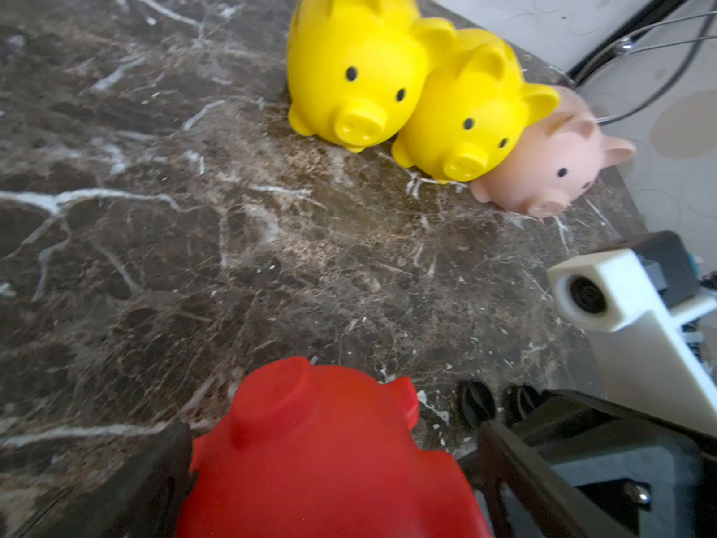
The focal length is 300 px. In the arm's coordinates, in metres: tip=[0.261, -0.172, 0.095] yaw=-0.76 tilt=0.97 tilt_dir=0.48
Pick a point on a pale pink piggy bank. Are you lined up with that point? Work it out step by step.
Pale pink piggy bank: at (558, 158)
Spot straight below the gripper: (265, 429)
Offset right in the picture ≈ 0.214 m
Offset up in the picture ≈ 0.192 m
Picture right, in the arm's axes = (cos(yaw), sin(yaw)) = (cos(-0.76), sin(-0.76)) = (0.725, -0.689)
Picture up, in the arm's axes = (-sin(yaw), cos(yaw)) = (0.689, 0.725)
Move = offset right × picture right + offset up × picture up = 0.214 × (0.725, -0.689) + 0.192 × (0.689, 0.725) = (0.287, -0.008) m
Target = tip + move = (0.261, -0.172) + (0.287, -0.008) = (0.548, -0.180) m
Distance to move = √(0.287² + (-0.008)²) = 0.287 m
Lined up (within 0.02 m)? 0.287 ≥ 0.02, so no
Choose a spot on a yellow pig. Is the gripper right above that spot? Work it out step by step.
Yellow pig: at (364, 47)
Spot straight below the gripper: (265, 429)
Offset right in the picture ≈ 0.020 m
Offset up in the picture ≈ 0.193 m
Picture right, in the arm's axes = (cos(yaw), sin(yaw)) = (cos(-0.76), sin(-0.76)) = (0.725, -0.689)
Picture up, in the arm's axes = (-sin(yaw), cos(yaw)) = (0.689, 0.725)
Move = offset right × picture right + offset up × picture up = 0.020 × (0.725, -0.689) + 0.193 × (0.689, 0.725) = (0.147, 0.126) m
Target = tip + move = (0.261, -0.172) + (0.147, 0.126) = (0.408, -0.046) m
Distance to move = √(0.147² + 0.126²) = 0.194 m
Lined up (within 0.02 m)? 0.194 ≥ 0.02, so no
